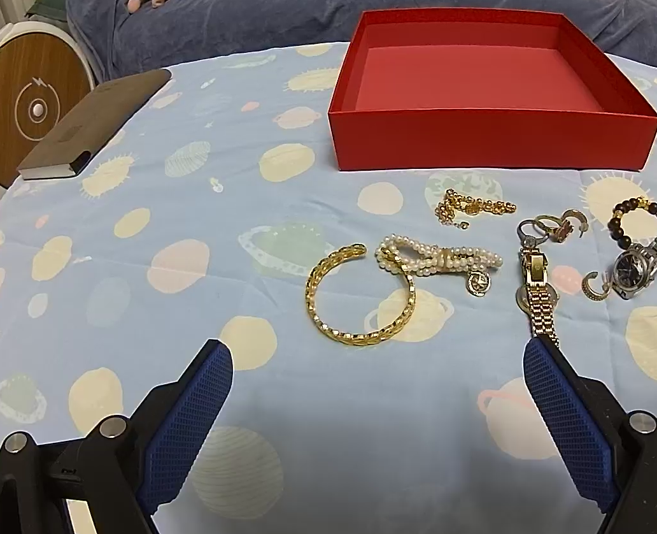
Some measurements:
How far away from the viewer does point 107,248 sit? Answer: 11.0 inches
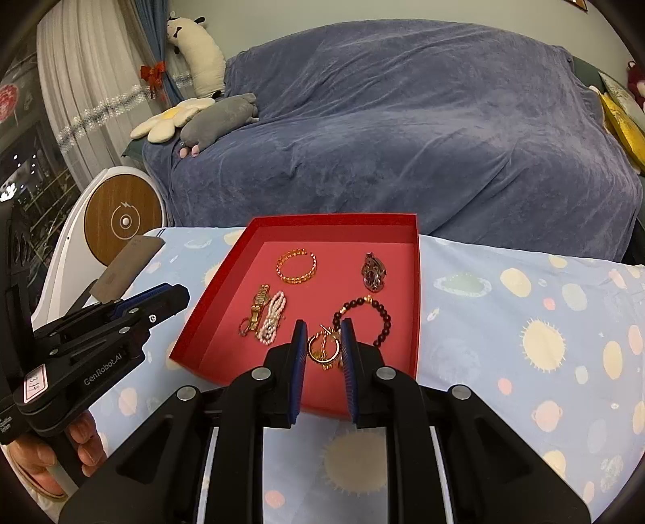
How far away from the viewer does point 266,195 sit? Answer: 34.6 inches
